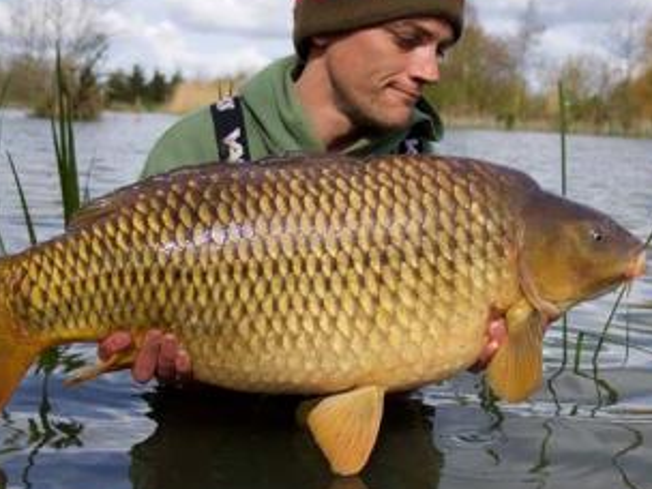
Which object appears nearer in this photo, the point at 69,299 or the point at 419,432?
the point at 69,299

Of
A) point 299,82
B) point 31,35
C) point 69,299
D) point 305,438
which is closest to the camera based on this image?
point 69,299

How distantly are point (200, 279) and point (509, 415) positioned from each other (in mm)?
1020

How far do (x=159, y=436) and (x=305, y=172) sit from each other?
75 centimetres

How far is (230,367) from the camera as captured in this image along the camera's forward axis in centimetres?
209

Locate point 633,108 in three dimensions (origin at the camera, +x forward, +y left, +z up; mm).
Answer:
(39730, -11564, 5103)

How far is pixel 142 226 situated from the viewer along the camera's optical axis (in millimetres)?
2052

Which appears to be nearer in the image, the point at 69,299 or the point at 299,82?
the point at 69,299

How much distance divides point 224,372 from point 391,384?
0.34 meters

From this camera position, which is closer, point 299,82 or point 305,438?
point 305,438

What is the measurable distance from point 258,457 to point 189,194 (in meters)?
0.62

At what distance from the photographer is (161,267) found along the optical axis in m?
2.05

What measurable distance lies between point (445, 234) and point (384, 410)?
0.73m

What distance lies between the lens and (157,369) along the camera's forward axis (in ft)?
7.07

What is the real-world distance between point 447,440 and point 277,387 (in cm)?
53

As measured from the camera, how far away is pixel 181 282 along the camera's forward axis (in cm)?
205

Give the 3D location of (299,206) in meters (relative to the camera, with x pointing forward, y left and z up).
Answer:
(2.06, 0.05, 0.07)

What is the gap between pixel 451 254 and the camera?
2.08 meters

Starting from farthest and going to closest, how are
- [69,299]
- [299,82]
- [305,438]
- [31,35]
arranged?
[31,35] → [299,82] → [305,438] → [69,299]

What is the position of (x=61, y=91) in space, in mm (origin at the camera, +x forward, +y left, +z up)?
(2854, 728, 421)

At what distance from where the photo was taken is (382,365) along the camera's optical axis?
2066 mm

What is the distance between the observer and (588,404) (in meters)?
2.78

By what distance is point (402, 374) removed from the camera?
2.09m
